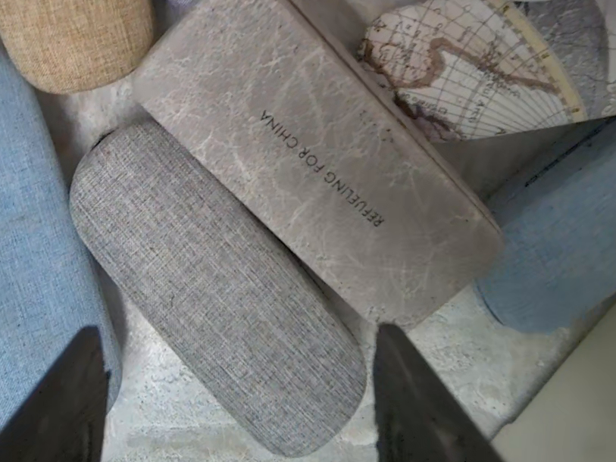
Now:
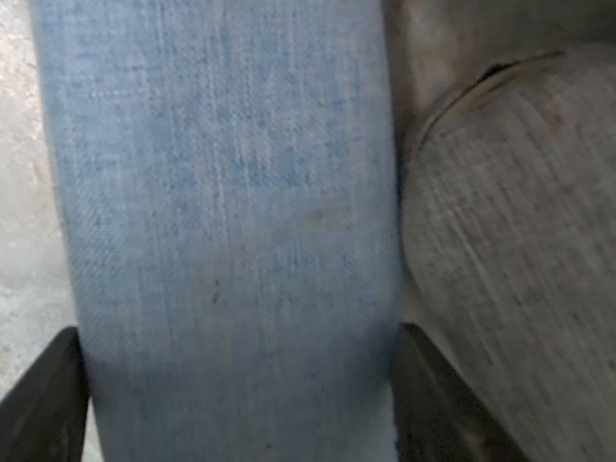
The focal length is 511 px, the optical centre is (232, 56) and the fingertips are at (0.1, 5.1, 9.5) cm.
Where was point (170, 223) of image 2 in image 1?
out of view
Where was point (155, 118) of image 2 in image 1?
out of view
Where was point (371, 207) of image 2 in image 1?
[50, 210]
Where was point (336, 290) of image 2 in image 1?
[40, 250]
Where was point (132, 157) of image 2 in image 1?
out of view
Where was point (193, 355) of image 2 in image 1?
out of view
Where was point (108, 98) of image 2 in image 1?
out of view
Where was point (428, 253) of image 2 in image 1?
[76, 222]
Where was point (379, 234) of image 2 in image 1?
[58, 221]
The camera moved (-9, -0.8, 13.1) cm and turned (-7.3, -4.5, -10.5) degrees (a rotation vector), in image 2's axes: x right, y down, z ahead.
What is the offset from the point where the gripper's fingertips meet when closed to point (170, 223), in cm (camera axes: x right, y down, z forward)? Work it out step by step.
Same point in image 1: out of view, so can't triangulate
Depth by eye ~ 8.3 cm
Right of the camera ~ -1.0 cm
Down from the camera ~ 2.5 cm
From the fingertips = (right, down, depth) - fingertips = (-1.0, 2.5, 8.3) - (0.1, 5.1, 9.5) = (-1.1, -2.6, -1.2) cm
Would the fingertips close on that exact spot? no
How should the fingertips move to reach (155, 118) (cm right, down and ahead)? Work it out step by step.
Same point in image 1: out of view, so can't triangulate
Depth by eye ~ 8.1 cm
Right of the camera = (x - centre x) * depth / focal length = (155 - 232) * 8.1 / 511 = -1.2 cm
Down from the camera = (y - centre y) * depth / focal length = (118 - 56) * 8.1 / 511 = 1.0 cm
From the fingertips = (right, down, depth) - fingertips = (-1.2, 1.0, 8.1) - (0.1, 5.1, 9.5) = (-1.3, -4.1, -1.4) cm
Would the fingertips close on that exact spot? no
